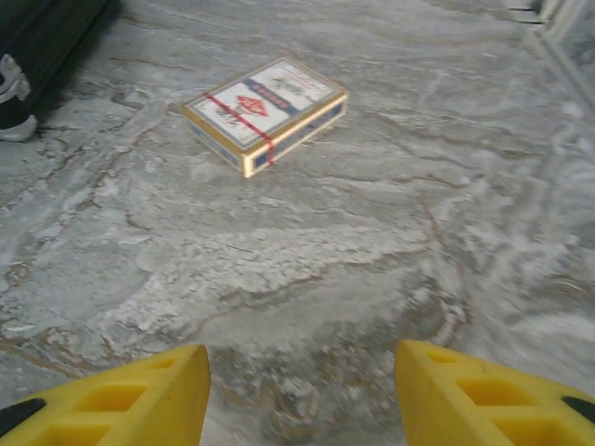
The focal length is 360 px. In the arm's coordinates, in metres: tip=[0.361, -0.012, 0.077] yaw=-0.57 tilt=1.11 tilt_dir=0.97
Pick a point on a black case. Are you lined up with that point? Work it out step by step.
Black case: at (42, 32)
Spot straight below the gripper: (294, 409)
Gap right in the image: about -0.149 m
Gap up in the image: about 0.190 m
Image right, in the arm's axes = (cos(yaw), sin(yaw)) = (cos(-0.57), sin(-0.57)) = (0.842, -0.540)
Image up, in the arm's axes = (-sin(yaw), cos(yaw)) = (0.540, 0.842)
Move = gap right * image right + gap up * image up = -0.149 * (0.842, -0.540) + 0.190 * (0.540, 0.842) = (-0.023, 0.240) m
New position = tip + move = (0.361, -0.012) + (-0.023, 0.240) = (0.338, 0.228) m
Length of the move = sqrt((-0.023)^2 + 0.240^2) = 0.241 m
Lined up (within 0.02 m)? 0.241 >= 0.02, so no
